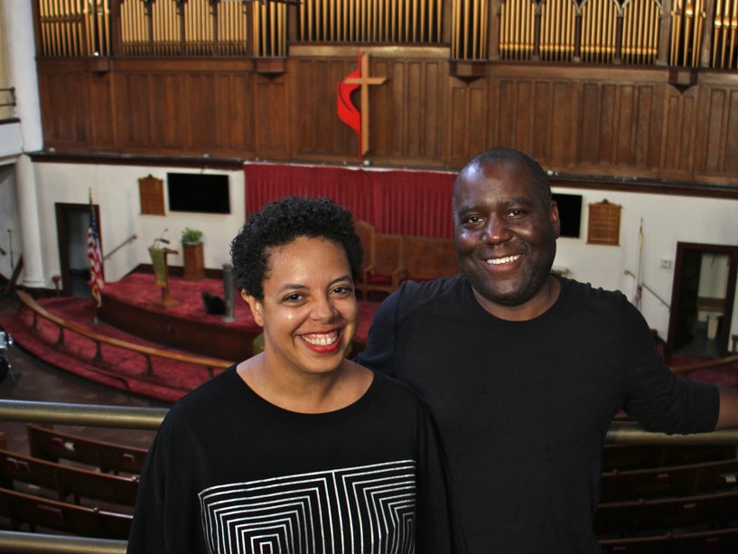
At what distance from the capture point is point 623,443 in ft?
5.59

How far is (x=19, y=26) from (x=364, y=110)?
18.9 feet

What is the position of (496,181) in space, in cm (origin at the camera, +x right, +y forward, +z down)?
(27, 184, -20)

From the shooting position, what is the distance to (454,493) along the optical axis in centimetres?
173

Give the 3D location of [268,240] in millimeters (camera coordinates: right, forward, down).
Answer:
(-184, 1624, -66)

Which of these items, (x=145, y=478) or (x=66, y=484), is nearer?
(x=145, y=478)

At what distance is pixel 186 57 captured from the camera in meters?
13.6

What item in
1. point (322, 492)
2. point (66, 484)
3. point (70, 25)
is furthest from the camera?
point (70, 25)

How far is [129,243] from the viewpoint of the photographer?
1449cm

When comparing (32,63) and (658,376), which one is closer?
(658,376)

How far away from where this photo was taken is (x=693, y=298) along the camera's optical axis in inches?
473

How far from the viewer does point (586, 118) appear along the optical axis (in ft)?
38.9

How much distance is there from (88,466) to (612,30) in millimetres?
8333

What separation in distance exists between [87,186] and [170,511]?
45.0 ft

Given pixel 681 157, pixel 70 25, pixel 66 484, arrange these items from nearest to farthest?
pixel 66 484 < pixel 681 157 < pixel 70 25

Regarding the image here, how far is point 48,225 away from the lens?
14.8 meters

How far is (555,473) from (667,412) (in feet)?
0.89

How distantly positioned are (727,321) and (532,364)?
1083cm

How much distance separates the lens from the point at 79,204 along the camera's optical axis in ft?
47.7

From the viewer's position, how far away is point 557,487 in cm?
176

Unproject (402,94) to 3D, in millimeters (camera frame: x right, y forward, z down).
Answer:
(486, 12628, -2630)

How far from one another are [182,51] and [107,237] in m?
3.32

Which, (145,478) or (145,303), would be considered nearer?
(145,478)
